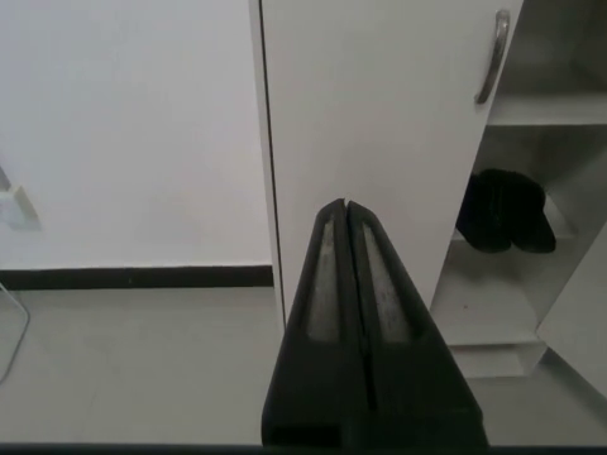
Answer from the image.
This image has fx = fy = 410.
the spot at [60, 29] vs the spot at [342, 130] farther - the spot at [60, 29]
depth of the door handle at [493, 57] - 360 millimeters
less depth (the spot at [120, 392] vs the spot at [606, 161]) - the spot at [606, 161]
depth reading for the spot at [447, 63] - 365 millimeters
